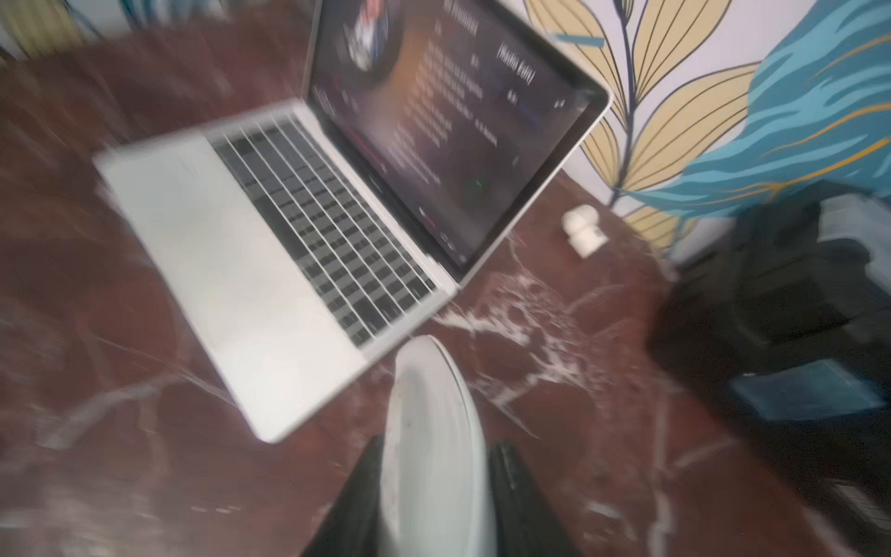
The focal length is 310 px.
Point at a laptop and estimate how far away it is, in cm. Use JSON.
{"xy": [317, 215], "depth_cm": 33.5}
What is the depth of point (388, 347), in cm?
29.5
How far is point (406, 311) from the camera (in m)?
0.32
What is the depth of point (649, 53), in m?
0.37
